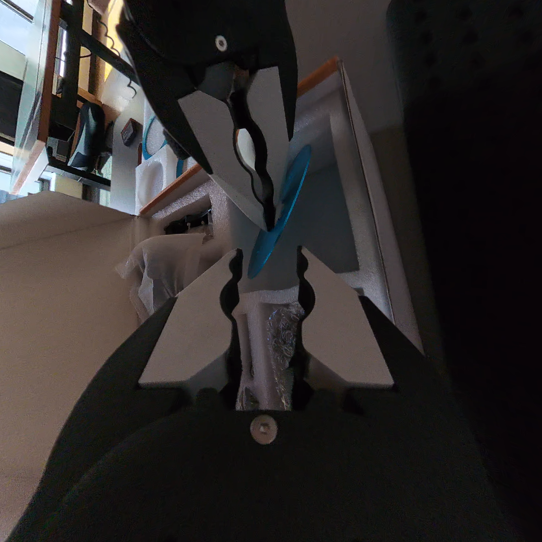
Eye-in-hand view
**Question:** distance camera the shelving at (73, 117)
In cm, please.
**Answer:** 117.4 centimetres

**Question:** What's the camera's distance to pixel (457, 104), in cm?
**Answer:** 16.5 centimetres

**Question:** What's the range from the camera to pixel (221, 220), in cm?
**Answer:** 23.2 centimetres

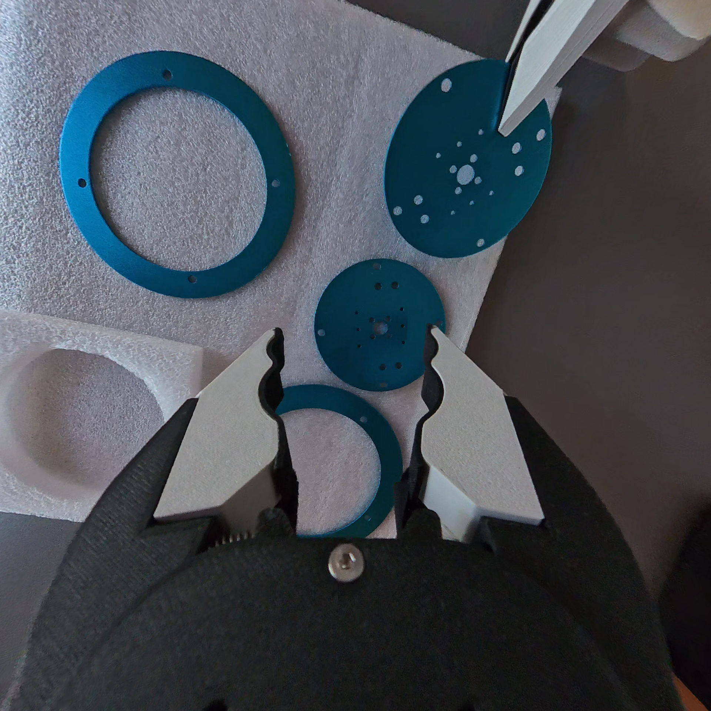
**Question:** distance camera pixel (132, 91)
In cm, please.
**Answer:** 15.1 centimetres

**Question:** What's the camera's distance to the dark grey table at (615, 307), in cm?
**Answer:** 19.3 centimetres

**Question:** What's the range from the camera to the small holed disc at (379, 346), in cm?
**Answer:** 18.3 centimetres

